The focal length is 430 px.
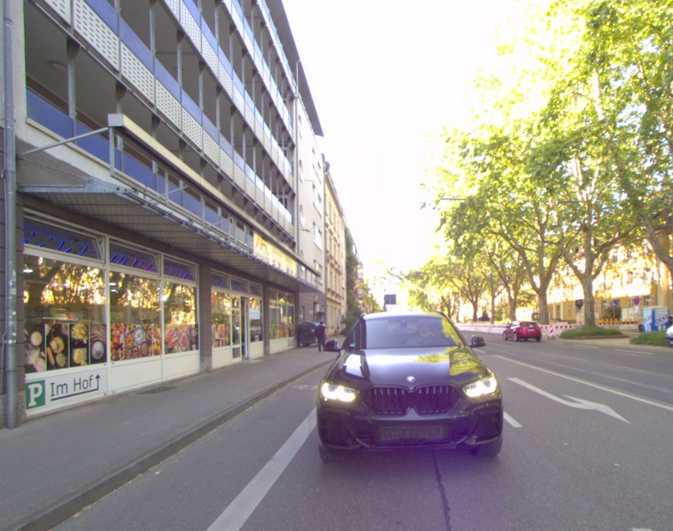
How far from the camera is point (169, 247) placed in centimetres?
1049

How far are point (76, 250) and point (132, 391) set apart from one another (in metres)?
2.99

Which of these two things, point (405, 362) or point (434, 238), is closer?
point (405, 362)

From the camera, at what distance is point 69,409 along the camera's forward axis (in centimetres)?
751

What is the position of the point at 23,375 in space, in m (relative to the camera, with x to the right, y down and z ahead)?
(-4.26, 1.61, 6.71)

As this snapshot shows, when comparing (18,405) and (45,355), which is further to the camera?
(45,355)

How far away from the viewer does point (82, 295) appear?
26.2m

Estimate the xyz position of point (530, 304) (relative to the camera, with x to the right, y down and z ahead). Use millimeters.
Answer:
(35123, 6825, 72428)

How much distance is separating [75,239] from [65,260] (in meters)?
1.16

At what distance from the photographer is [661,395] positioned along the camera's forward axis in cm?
742

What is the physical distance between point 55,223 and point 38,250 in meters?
1.28

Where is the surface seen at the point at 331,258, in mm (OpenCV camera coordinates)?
(57, -456, 40331)

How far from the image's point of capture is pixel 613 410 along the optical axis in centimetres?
664

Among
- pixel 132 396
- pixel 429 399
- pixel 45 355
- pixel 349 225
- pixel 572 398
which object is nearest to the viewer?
pixel 429 399

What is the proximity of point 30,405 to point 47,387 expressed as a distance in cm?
39

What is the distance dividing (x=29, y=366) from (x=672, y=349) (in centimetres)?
2410

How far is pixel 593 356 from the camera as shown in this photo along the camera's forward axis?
1587 cm

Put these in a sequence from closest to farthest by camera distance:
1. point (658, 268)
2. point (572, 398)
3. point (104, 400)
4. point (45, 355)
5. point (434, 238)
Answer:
point (45, 355) < point (572, 398) < point (104, 400) < point (658, 268) < point (434, 238)

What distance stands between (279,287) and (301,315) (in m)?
4.90

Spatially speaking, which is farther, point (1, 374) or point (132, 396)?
point (132, 396)

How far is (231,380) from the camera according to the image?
11790 millimetres

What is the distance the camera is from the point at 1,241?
6.37 meters

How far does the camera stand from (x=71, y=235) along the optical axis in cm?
830
